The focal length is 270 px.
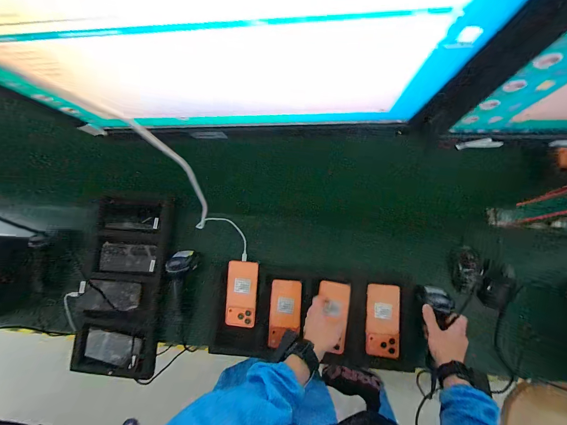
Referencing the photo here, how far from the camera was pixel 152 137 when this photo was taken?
9.04 inches

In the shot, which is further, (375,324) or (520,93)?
(375,324)

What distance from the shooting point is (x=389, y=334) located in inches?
24.68

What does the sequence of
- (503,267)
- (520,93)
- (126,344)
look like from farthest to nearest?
1. (126,344)
2. (503,267)
3. (520,93)

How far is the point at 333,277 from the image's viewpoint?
0.682 metres

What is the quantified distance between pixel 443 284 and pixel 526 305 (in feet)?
0.636

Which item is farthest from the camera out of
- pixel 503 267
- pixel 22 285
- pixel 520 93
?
pixel 22 285

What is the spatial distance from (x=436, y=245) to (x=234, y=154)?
541mm

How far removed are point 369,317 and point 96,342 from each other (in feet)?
2.323

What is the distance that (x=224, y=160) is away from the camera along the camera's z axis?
612mm

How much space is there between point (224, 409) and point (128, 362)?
443 mm

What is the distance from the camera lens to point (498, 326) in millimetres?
621

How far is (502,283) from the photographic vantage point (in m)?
0.627

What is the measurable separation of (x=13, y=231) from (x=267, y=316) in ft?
2.723

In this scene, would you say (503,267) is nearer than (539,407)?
Yes

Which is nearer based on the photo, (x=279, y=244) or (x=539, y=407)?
(x=279, y=244)

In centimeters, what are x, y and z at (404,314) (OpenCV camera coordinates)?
(28.8, 24.4, 63.5)

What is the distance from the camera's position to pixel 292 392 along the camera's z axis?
419 mm

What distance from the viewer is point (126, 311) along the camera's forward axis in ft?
2.331

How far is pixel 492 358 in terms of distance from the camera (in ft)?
1.971

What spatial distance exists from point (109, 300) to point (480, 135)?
843mm

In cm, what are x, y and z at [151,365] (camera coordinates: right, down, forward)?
(-34.8, 40.2, 70.1)

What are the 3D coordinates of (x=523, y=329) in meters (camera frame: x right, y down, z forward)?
(0.552, 0.269, 0.612)
